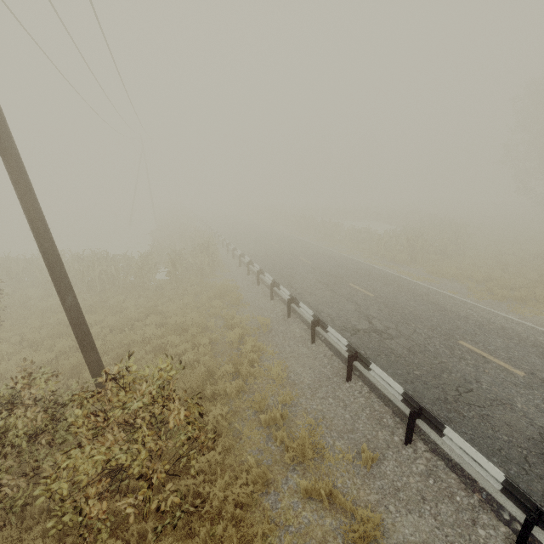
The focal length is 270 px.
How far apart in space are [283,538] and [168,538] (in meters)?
1.85

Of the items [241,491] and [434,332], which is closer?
[241,491]

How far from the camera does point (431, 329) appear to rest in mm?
9492

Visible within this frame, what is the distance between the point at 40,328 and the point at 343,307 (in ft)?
39.5

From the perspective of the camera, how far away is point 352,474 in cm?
509

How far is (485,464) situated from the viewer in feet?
14.4

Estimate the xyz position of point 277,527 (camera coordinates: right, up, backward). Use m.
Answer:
(0.08, -3.90, -4.15)

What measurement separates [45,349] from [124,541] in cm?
721

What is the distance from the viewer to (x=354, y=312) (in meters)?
10.9

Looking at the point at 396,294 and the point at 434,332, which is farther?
the point at 396,294

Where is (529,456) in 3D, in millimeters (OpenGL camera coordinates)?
(4864, -3470, -5129)

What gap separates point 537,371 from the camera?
7328mm

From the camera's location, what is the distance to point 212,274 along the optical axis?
1666cm

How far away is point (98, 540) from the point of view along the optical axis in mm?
4375

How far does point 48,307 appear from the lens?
1246 centimetres

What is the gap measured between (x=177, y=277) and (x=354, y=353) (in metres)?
10.4

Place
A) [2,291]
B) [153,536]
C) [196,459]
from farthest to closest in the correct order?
[2,291]
[196,459]
[153,536]

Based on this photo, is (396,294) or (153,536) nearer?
(153,536)

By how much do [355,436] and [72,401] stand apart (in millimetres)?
5422

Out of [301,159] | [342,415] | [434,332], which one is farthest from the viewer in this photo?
[301,159]

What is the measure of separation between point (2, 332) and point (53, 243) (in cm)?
841

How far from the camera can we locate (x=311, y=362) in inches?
328
